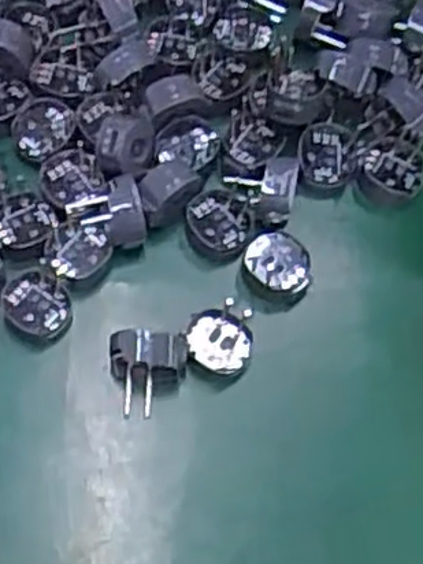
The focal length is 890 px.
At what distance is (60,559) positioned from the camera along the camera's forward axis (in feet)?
1.062

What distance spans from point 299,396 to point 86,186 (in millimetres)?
124

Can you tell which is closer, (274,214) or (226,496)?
(226,496)

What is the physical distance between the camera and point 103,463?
34.0 cm

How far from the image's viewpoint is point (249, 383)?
1.168 feet

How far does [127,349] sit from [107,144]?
0.285 feet

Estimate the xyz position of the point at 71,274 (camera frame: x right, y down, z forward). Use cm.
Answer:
(-5.7, -0.3, 36.2)

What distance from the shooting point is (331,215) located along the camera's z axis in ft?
1.262

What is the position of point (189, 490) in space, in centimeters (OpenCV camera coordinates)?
(-0.8, 8.0, 33.9)

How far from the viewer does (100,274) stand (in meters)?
0.372

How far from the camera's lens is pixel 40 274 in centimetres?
35.9

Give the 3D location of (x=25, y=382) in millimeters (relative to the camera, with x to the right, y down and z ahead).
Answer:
(-75, 40, 352)

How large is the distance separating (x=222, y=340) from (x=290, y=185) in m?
0.072

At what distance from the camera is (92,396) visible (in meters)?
0.350

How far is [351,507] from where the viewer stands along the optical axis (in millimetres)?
340

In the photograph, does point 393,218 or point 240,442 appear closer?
point 240,442

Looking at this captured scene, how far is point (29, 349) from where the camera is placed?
1.175 ft

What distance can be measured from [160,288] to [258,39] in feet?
0.415

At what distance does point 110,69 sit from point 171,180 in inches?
2.51

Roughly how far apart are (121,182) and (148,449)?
4.23 inches
